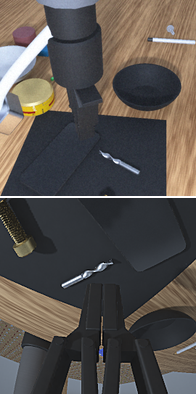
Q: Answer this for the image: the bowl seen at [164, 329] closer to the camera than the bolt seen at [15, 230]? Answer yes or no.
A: no
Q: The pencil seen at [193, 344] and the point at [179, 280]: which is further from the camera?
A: The pencil seen at [193, 344] is the more distant one.
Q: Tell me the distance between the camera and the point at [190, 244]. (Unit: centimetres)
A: The camera is 15.7cm from the point at [190, 244].
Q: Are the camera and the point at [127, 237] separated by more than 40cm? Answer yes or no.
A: no
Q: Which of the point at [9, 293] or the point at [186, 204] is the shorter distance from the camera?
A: Pretty sure it's the point at [186, 204].
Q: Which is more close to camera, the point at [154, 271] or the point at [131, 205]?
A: the point at [131, 205]
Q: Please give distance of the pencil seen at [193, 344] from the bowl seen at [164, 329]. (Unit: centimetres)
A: About 18.0cm.
